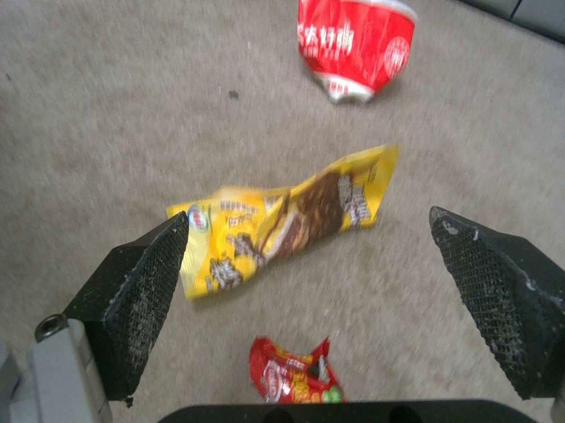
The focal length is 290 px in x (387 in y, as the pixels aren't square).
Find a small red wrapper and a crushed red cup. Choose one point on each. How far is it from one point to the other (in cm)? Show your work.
Small red wrapper: at (292, 372), depth ≈ 19.2 cm
Crushed red cup: at (354, 43), depth ≈ 36.6 cm
Offset in the image plane ≈ 25.8 cm
Depth offset = 36.6 - 19.2 = 17.4 cm
Distance = √(offset in the image plane² + depth offset²) = √(25.8² + 17.4²) = 31.1 cm
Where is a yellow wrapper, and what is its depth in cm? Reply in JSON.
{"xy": [283, 220], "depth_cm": 23.7}
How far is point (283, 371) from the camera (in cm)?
19.2
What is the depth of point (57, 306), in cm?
19.5
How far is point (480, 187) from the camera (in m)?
0.340
